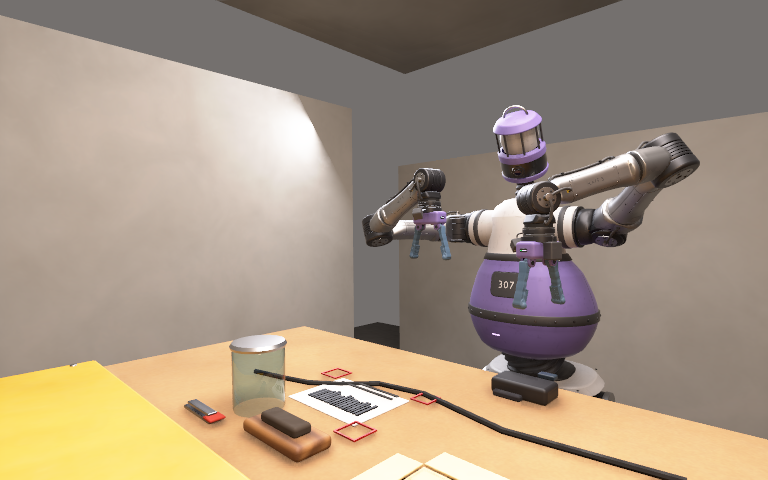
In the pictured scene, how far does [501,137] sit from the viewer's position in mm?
1360

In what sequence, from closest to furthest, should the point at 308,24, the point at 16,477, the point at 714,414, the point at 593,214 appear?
1. the point at 16,477
2. the point at 593,214
3. the point at 714,414
4. the point at 308,24

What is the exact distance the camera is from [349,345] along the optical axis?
1286mm

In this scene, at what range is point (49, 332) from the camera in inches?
67.89

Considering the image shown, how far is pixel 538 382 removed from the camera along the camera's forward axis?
86.5 cm

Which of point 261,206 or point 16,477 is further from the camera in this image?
point 261,206

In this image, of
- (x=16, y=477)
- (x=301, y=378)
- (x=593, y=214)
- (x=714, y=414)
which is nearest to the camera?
(x=16, y=477)

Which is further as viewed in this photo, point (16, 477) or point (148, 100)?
point (148, 100)

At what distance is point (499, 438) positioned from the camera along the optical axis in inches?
27.75

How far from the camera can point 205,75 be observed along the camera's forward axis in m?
2.17

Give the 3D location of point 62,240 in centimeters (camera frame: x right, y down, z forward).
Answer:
(-130.3, 0.2, 175.2)

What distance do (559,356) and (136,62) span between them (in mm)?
2105

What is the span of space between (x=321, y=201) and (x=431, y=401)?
2003 mm

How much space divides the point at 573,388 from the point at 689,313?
47.02 inches

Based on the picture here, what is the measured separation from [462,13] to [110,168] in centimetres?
203.8

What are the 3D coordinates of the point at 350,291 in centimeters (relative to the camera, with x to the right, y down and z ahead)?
(-22.4, 34.4, 288.7)

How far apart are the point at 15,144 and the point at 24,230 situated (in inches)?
12.90

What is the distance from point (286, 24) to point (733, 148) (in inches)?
97.39

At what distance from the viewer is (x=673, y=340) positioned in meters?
2.19

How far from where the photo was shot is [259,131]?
2389 millimetres

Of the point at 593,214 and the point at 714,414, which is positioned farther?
the point at 714,414

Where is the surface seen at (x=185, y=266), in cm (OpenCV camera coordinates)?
(-96.7, 12.9, 210.6)

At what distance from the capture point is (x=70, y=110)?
1768 mm
